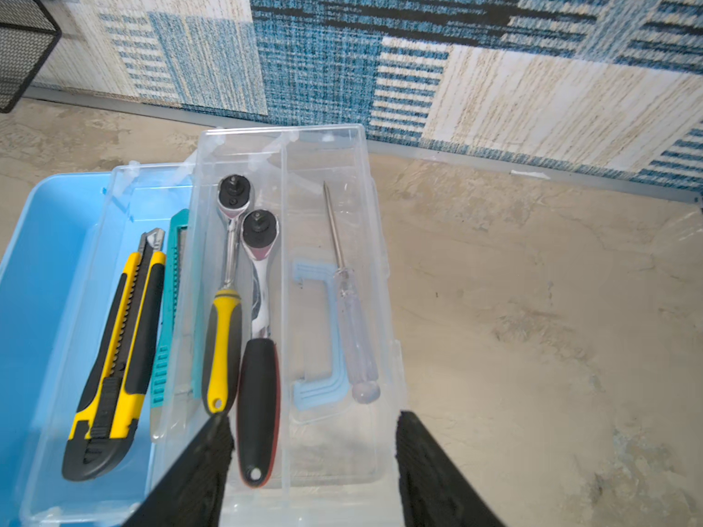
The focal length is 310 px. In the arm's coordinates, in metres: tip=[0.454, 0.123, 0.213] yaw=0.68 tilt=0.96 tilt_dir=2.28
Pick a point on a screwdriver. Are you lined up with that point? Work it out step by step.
Screwdriver: at (362, 371)
Going straight down, the gripper lands at: (319, 435)
Error right in the image ≈ 0.027 m
Error up in the image ≈ 0.030 m
Image right, in the arm's axes = (cos(yaw), sin(yaw)) = (cos(0.68), sin(0.68)) = (0.778, 0.629)
Image up, in the arm's axes = (-sin(yaw), cos(yaw)) = (-0.629, 0.778)
Move = error right * image right + error up * image up = 0.027 * (0.778, 0.629) + 0.030 * (-0.629, 0.778) = (0.002, 0.040) m
Target = tip + move = (0.454, 0.123) + (0.002, 0.040) = (0.456, 0.163) m
Length of the move = sqrt(0.002^2 + 0.040^2) = 0.040 m
Lined up (within 0.02 m)? 0.040 >= 0.02, so no
